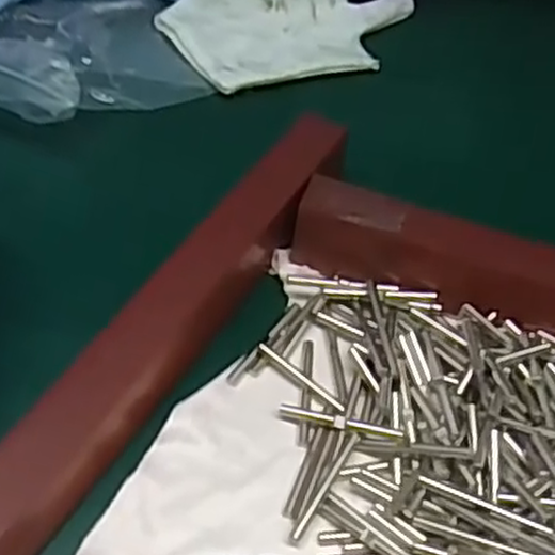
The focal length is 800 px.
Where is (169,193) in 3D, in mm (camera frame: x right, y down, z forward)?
(-65, -49, 484)

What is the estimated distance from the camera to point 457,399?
1.134 ft

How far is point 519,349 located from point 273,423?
0.116m

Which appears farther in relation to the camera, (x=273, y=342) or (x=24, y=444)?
(x=273, y=342)

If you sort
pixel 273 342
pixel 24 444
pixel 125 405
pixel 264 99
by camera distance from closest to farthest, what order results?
pixel 24 444, pixel 125 405, pixel 273 342, pixel 264 99

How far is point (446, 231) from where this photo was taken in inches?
14.75

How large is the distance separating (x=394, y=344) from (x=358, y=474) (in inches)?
2.51

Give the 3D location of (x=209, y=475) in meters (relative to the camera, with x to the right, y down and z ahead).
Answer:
(-0.028, 0.083, 0.330)

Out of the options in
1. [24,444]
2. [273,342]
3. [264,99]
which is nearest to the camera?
[24,444]

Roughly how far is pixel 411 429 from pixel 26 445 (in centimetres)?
15.8

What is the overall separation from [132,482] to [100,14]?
0.315 meters

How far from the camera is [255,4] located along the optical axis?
522 millimetres

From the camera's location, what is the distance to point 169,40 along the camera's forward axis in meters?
0.507

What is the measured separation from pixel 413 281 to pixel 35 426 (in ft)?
0.612

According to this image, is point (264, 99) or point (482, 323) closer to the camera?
point (482, 323)

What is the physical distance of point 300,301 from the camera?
1.283 feet

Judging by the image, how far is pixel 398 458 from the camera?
0.332 metres

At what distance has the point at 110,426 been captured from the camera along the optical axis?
0.323 metres

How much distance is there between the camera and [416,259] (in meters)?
0.376

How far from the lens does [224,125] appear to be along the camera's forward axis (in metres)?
0.486

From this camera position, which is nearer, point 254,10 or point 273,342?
point 273,342

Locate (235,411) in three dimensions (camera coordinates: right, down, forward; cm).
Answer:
(-1.8, 5.9, 34.7)

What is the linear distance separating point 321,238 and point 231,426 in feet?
0.331
